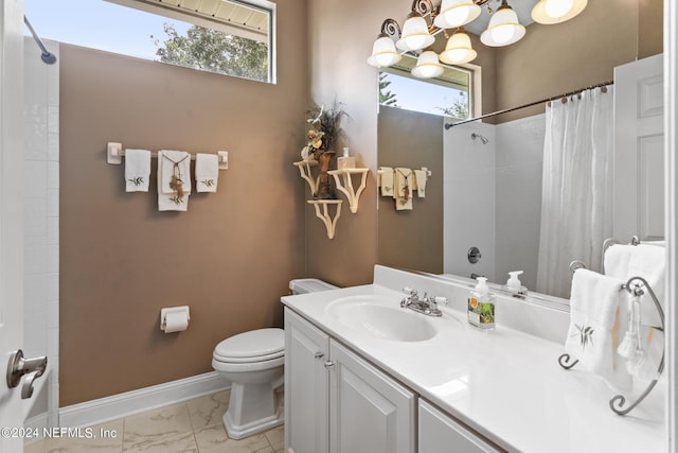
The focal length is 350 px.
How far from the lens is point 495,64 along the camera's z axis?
4.50ft

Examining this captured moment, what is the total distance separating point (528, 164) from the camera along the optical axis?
127 cm

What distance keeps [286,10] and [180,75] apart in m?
0.99

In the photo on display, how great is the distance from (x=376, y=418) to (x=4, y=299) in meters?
0.93

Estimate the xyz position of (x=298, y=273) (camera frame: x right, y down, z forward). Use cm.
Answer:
(-32, 36, 271)

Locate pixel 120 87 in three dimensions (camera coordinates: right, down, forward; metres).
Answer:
(-1.30, -0.83, 2.08)

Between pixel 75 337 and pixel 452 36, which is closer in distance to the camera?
pixel 452 36

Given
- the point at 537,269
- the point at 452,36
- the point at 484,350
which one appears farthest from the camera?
the point at 452,36

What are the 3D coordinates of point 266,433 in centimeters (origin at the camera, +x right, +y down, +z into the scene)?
(-41, 117, 197)

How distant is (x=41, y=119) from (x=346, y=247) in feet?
6.05

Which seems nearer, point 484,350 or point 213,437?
point 484,350

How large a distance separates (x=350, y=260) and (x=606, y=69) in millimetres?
1556

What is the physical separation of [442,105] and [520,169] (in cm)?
53

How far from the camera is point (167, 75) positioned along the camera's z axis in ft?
7.28

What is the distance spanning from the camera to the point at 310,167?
258 cm

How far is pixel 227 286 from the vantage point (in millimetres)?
2428

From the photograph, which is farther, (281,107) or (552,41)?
(281,107)

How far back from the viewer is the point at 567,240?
1.16 metres

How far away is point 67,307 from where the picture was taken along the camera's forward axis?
6.53ft

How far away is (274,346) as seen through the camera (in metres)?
2.03

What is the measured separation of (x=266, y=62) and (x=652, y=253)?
2.58 m

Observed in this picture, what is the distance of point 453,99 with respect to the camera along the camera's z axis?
1.57m

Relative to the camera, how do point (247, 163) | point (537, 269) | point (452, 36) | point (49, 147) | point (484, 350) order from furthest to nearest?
point (247, 163) → point (49, 147) → point (452, 36) → point (537, 269) → point (484, 350)
